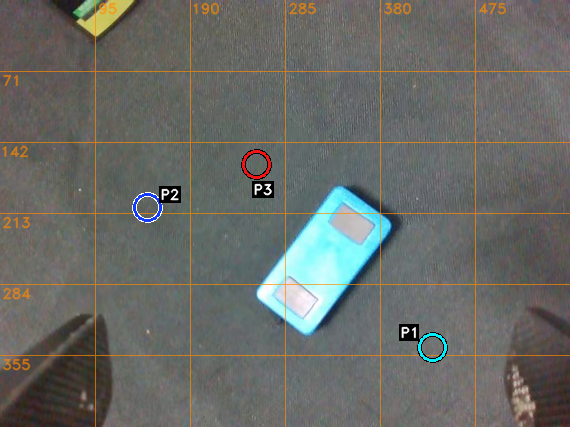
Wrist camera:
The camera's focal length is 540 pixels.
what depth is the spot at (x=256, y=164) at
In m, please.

0.455 meters.

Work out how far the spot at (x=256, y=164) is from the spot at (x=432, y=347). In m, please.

0.203 meters.

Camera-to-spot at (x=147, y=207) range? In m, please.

0.468 meters.

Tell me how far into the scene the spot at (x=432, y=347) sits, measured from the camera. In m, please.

0.421 meters.

